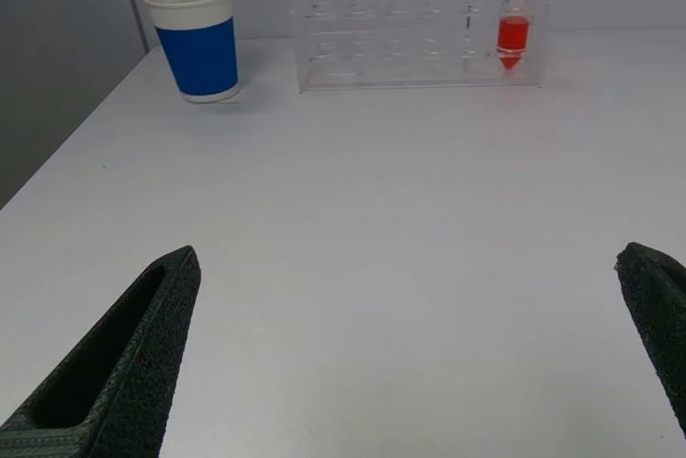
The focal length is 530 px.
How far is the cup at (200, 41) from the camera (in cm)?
49.3
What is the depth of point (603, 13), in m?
0.652
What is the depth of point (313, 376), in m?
0.269
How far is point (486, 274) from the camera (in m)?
0.322
